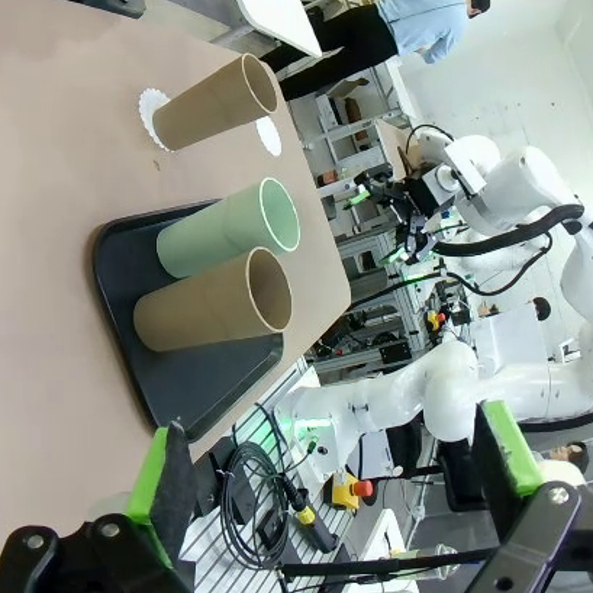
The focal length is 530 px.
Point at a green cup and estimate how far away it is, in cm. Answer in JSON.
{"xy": [258, 216], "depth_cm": 55.3}
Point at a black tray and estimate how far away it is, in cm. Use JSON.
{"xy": [187, 386], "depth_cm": 61.0}
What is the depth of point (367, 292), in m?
2.776
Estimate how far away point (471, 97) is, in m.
5.174
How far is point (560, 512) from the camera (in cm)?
7.7
